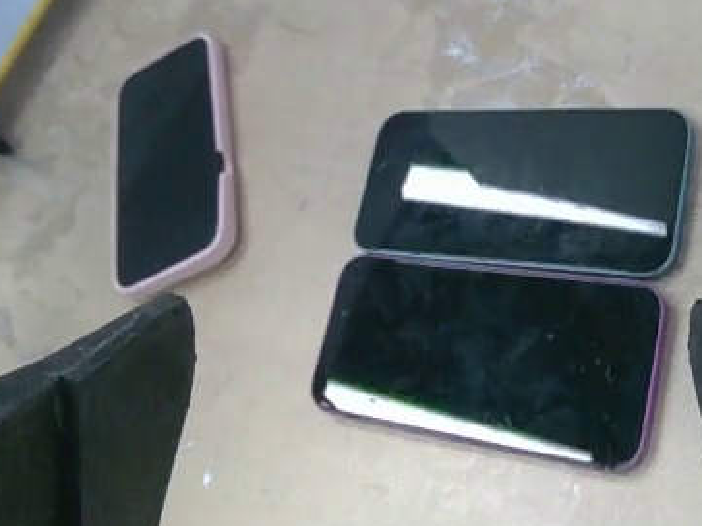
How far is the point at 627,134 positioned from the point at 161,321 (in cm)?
24.5

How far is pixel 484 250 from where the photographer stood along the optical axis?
346 mm

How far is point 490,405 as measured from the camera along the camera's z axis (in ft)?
1.061

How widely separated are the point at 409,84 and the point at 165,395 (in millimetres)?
298

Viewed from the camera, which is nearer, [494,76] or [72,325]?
[494,76]

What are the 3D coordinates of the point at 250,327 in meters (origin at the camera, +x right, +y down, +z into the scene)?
(-0.047, 0.031, 0.415)

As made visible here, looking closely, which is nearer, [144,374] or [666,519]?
[144,374]

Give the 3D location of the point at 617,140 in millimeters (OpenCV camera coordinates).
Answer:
(108, -50, 329)

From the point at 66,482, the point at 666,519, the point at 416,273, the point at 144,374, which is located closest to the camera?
the point at 66,482

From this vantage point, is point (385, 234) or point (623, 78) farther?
point (385, 234)

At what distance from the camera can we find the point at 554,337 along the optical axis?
317 mm

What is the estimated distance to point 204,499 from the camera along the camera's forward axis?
1.301 ft

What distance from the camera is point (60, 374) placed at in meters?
0.108

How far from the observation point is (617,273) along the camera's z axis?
312 millimetres

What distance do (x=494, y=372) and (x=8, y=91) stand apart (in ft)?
1.435

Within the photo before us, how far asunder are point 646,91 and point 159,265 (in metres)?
0.254

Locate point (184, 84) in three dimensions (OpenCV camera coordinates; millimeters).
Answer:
(-93, -102, 486)

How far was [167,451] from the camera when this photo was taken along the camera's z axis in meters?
0.139

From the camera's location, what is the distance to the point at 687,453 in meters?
0.284

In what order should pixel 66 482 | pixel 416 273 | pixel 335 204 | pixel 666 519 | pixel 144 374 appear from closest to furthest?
pixel 66 482, pixel 144 374, pixel 666 519, pixel 416 273, pixel 335 204

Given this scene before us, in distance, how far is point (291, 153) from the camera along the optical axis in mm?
439

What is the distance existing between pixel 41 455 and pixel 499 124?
293 mm

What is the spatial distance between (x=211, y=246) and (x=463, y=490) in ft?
0.587
